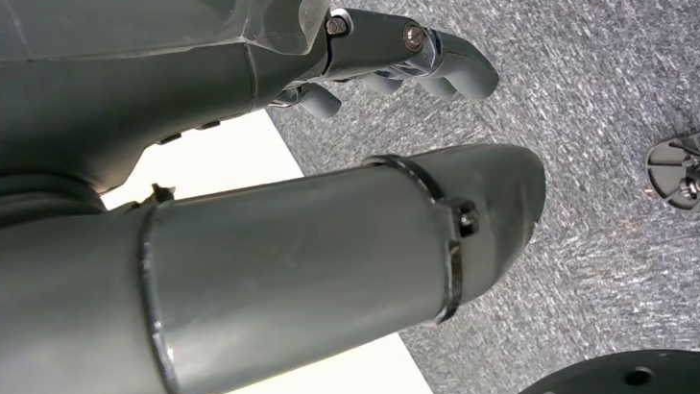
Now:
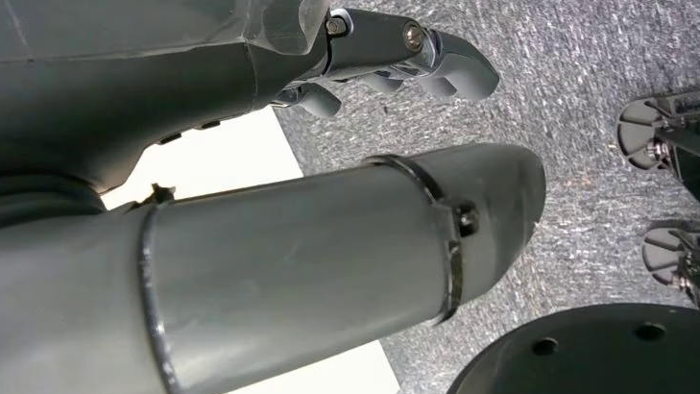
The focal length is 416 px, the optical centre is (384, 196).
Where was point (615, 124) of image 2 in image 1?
[646, 169]
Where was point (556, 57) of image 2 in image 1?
[572, 115]
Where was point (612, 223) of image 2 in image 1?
[670, 269]
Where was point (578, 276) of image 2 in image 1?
[648, 331]
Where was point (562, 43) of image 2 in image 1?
[574, 102]
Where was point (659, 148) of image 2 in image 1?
[693, 187]
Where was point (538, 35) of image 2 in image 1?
[550, 97]
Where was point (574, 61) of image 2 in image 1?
[590, 116]
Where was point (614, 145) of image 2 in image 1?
[650, 189]
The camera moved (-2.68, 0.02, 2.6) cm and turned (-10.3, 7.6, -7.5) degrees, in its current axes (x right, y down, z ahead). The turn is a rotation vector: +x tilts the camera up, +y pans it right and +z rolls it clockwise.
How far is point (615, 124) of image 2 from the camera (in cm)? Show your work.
In image 1: (646, 169)
Lens distortion: small
Corrected for the turn = (646, 169) rotated by (10.3, -7.6, 7.5) degrees = (585, 127)
Parallax in x = 585 - 615 = -30 px
Pixels from centre = 585 - 384 = 201 px
Depth = (focal length * move right - pixels from centre * move ahead) / parallax = (416 * (-2.68) - 201 * 2.6) / (-30) = (-1114.88 - 522.6) / (-30) = -1637.48 / (-30) = 54.6 cm
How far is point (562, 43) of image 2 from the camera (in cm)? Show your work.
In image 1: (574, 102)
Lens distortion: small
Corrected for the turn = (574, 102) rotated by (10.3, -7.6, 7.5) degrees = (534, 49)
Parallax in x = 534 - 562 = -28 px
Pixels from centre = 534 - 384 = 150 px
Depth = (focal length * move right - pixels from centre * move ahead) / parallax = (416 * (-2.68) - 150 * 2.6) / (-28) = (-1114.88 - 390) / (-28) = -1504.88 / (-28) = 53.7 cm
